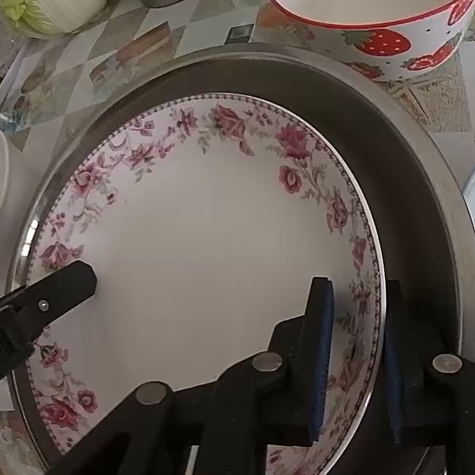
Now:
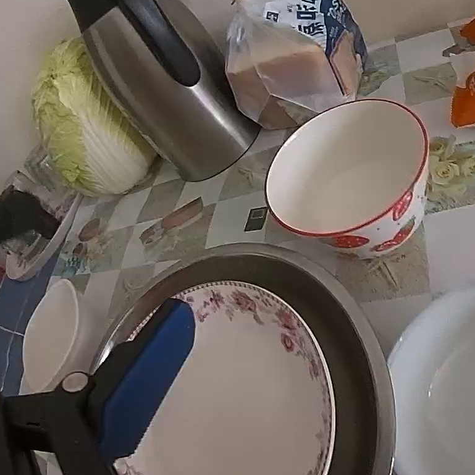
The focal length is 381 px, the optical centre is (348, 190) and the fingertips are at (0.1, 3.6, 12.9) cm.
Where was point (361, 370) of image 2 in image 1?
[407, 198]
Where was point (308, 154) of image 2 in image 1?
out of view
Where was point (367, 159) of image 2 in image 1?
out of view
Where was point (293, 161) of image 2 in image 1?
out of view
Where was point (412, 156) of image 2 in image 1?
out of view
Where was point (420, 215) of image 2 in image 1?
[462, 37]
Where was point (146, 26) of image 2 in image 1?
out of view
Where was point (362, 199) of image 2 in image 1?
out of view
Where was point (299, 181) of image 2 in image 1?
out of view
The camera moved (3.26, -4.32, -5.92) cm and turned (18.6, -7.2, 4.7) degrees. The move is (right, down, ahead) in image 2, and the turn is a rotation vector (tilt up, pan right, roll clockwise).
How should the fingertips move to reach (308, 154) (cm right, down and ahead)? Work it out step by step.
In image 1: out of view, so can't triangulate
Depth by eye ~ 29.0 cm
Right of the camera = (x - centre x) * depth / focal length = (308 - 348) * 29.0 / 381 = -3.0 cm
Down from the camera = (y - centre y) * depth / focal length = (154 - 190) * 29.0 / 381 = -2.7 cm
Offset = (right, down, depth) - fingertips = (-3.0, -2.7, 29.0) - (0.1, 3.6, 12.9) = (-3.1, -6.3, 16.1) cm
Would the fingertips close on that exact spot? no
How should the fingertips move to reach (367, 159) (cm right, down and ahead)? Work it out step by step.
In image 1: out of view, so can't triangulate
Depth by eye ~ 29.7 cm
Right of the camera = (x - centre x) * depth / focal length = (367 - 348) * 29.7 / 381 = 1.5 cm
Down from the camera = (y - centre y) * depth / focal length = (159 - 190) * 29.7 / 381 = -2.4 cm
Offset = (right, down, depth) - fingertips = (1.5, -2.4, 29.7) - (0.1, 3.6, 12.9) = (1.4, -6.0, 16.8) cm
Would the fingertips close on that exact spot? no
